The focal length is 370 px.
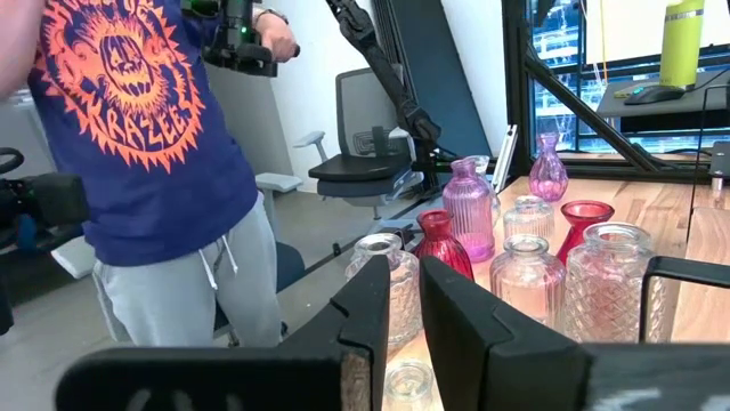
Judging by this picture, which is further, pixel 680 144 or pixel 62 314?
pixel 62 314

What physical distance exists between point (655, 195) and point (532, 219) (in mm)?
310

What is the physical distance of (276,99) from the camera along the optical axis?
3668 millimetres

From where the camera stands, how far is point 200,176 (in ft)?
2.028

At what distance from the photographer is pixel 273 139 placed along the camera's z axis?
12.176ft

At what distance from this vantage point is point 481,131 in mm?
3583

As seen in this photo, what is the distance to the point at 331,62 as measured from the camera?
3.130 m

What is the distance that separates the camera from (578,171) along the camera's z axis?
723 millimetres

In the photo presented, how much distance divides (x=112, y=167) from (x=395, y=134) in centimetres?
183.8

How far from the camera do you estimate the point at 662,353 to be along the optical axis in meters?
0.035

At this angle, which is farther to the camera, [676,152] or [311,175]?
[311,175]

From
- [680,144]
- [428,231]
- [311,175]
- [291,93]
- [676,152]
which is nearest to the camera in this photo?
[428,231]

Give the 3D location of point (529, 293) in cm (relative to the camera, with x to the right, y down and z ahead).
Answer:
(12.7, 7.0, 29.6)

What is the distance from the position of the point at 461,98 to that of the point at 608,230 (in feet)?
10.969

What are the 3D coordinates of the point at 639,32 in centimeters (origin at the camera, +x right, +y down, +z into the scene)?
(192.6, -125.4, 264.0)

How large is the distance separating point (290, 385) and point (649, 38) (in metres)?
3.489

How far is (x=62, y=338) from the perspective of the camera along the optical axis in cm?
207.5
